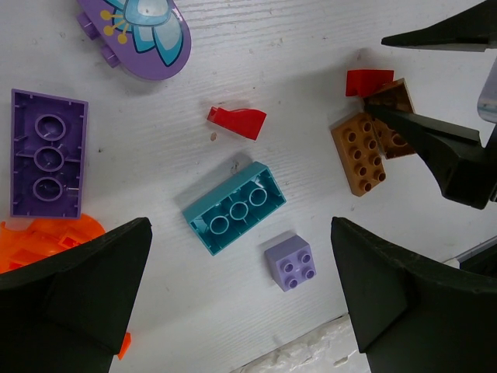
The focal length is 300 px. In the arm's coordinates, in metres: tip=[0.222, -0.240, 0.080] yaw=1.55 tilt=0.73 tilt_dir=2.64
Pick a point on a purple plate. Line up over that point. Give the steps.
Purple plate: at (145, 33)
Going straight down, the gripper lands at: (208, 195)
Gap right in the picture ≈ -0.034 m
Gap up in the picture ≈ 0.090 m
Picture right, in the arm's axes = (cos(yaw), sin(yaw)) = (cos(1.55), sin(1.55)) = (0.021, 1.000)
Picture up, in the arm's axes = (-sin(yaw), cos(yaw)) = (-1.000, 0.021)
Move = gap right * picture right + gap up * picture up = -0.034 * (0.021, 1.000) + 0.090 * (-1.000, 0.021) = (-0.091, -0.032) m
Target = tip + move = (0.222, -0.240) + (-0.091, -0.032) = (0.131, -0.272) m
Length of the move = sqrt((-0.091)^2 + (-0.032)^2) = 0.096 m
Lined up to begin with (within 0.02 m)? 0.096 >= 0.02, so no
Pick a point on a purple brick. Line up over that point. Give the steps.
Purple brick: at (290, 260)
Going straight down, the gripper lands at: (208, 195)
Gap right in the picture ≈ 0.061 m
Gap up in the picture ≈ -0.059 m
Picture right, in the arm's axes = (cos(yaw), sin(yaw)) = (cos(1.55), sin(1.55)) = (0.021, 1.000)
Picture up, in the arm's axes = (-sin(yaw), cos(yaw)) = (-1.000, 0.021)
Move = gap right * picture right + gap up * picture up = 0.061 * (0.021, 1.000) + (-0.059) * (-1.000, 0.021) = (0.060, 0.060) m
Target = tip + move = (0.222, -0.240) + (0.060, 0.060) = (0.282, -0.180) m
Length of the move = sqrt(0.060^2 + 0.060^2) = 0.085 m
Lined up to begin with (within 0.02 m)? 0.085 >= 0.02, so no
